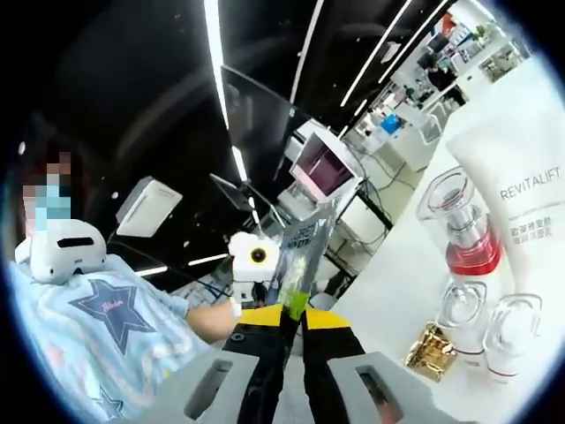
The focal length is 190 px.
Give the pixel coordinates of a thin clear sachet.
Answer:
[302, 256]

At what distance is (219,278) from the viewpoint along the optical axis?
4.379 m

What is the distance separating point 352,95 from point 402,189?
3.159 meters

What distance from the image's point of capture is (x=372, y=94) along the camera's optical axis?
382.1 cm

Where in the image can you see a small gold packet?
(431, 352)

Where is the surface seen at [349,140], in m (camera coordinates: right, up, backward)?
(1.379, 2.051, -4.265)

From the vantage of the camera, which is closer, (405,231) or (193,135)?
(405,231)

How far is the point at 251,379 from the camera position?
45 mm

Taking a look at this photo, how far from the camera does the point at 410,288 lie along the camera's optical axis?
0.240 metres

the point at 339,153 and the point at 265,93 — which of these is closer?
the point at 265,93

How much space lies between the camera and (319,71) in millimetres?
2709

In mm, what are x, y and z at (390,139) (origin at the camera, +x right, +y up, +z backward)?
(1471, 1257, -2391)

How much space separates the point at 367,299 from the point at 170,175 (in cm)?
278.4

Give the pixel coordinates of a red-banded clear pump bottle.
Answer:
(465, 234)

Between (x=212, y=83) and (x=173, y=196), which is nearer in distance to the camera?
(x=212, y=83)

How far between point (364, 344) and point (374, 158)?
3.358 meters

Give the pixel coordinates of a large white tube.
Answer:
(521, 168)

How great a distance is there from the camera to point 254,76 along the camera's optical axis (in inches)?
80.32

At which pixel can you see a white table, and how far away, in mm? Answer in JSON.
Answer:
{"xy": [414, 265], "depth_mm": 273}

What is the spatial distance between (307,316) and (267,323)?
2.2 cm

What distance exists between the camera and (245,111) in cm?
63.7

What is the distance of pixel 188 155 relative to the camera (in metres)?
2.197
